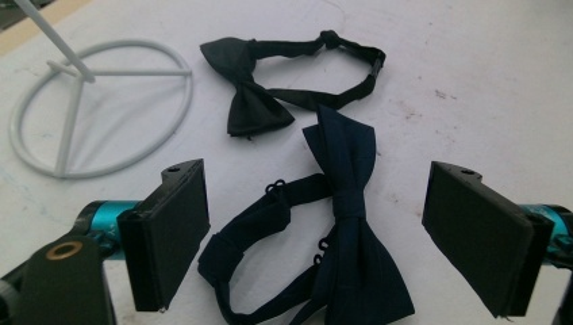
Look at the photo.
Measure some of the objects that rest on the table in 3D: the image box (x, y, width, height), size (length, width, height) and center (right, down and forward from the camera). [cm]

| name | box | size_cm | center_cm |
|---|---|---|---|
| black bow tie | [200, 31, 185, 106] | [12.8, 9.3, 1.9] | [0.9, -7.1, 22.6] |

